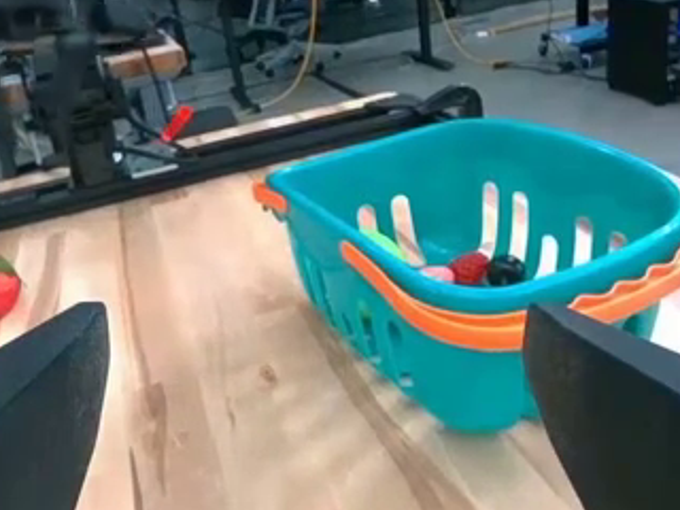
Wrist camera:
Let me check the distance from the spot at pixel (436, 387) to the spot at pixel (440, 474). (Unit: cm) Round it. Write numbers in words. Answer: Four centimetres
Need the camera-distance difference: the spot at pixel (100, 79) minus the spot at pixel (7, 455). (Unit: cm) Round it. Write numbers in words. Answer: Fifty-nine centimetres
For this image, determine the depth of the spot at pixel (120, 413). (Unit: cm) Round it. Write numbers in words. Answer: Thirty-nine centimetres
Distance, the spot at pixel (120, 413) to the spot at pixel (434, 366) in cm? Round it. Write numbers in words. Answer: Nineteen centimetres
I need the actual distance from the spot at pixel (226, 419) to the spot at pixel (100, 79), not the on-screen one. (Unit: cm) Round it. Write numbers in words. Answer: Forty-two centimetres
